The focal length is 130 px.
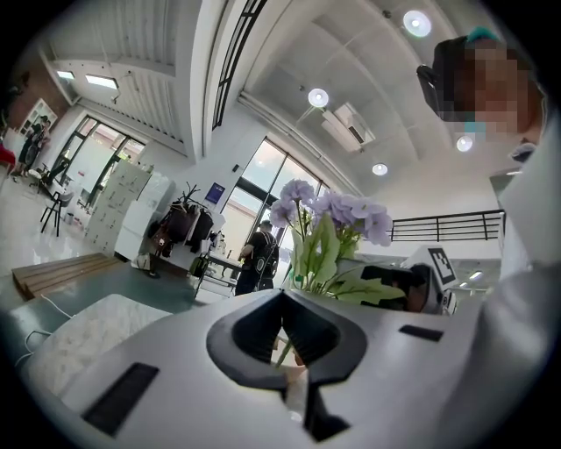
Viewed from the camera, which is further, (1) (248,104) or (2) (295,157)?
(2) (295,157)

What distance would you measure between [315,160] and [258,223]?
118.32 inches

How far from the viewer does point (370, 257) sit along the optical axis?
4.39 metres

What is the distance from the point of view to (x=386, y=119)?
2.92 m

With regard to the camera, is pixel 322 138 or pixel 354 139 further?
pixel 322 138

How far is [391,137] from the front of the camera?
3.32 m

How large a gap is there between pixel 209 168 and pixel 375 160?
234.83 inches

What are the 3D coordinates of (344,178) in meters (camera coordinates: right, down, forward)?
(2.477, -1.787, 4.755)

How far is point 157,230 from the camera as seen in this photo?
75.40 inches

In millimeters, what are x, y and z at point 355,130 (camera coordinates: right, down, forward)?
(1962, -2469, 2786)

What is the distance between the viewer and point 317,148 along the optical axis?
154.92 inches

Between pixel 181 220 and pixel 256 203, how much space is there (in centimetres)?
210.7

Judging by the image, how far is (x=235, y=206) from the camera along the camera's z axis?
3.37 meters

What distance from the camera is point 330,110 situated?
3.14 m

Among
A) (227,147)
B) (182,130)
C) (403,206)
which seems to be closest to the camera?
(182,130)

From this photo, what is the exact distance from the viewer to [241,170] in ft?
10.68

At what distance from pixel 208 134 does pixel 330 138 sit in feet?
13.70
